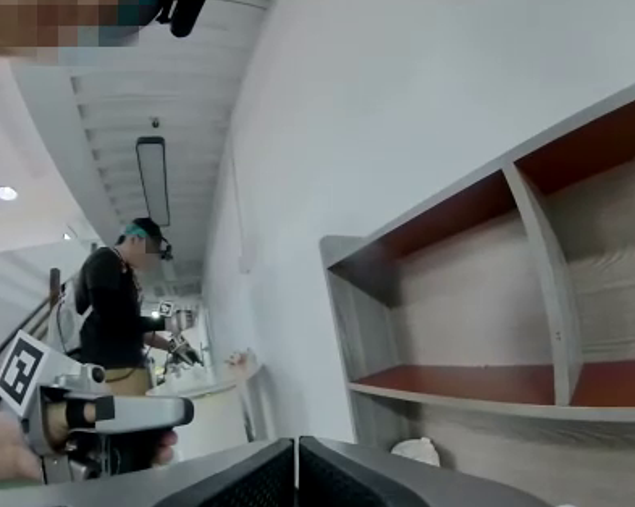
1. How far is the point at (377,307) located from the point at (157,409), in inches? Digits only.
16.4
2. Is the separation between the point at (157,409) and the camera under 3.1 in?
no
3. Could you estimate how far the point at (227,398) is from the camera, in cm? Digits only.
91.1
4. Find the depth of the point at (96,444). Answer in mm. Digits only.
124
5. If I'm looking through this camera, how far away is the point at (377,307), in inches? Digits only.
18.7
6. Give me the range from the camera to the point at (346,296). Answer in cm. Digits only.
44.8
